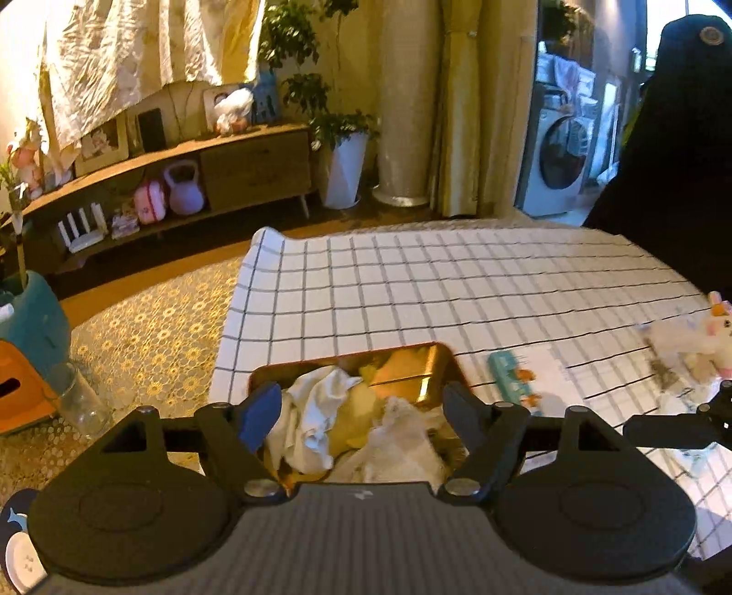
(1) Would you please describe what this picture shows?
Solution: Beyond a black gripper, an open brown container of crumpled white and yellowish items sits on a white grid-patterned surface, with a low cabinet, a potted plant and a front-loading washing machine in the background.
(2) distance from camera to the washing machine at <555, 166>?
Solution: Roughly 1.70 metres
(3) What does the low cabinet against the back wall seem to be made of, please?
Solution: It seems to be made of wood.
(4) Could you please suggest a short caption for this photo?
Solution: A black gripper reaches towards an open box on a checked tabletop in a home-like room.
(5) What's the z-distance of pixel <352, 159> from the camera?
Solution: Roughly 1.63 metres
(6) farther from camera: pixel <599, 178> or the checked cloth at <457, 284>?
Solution: Pixel <599, 178>
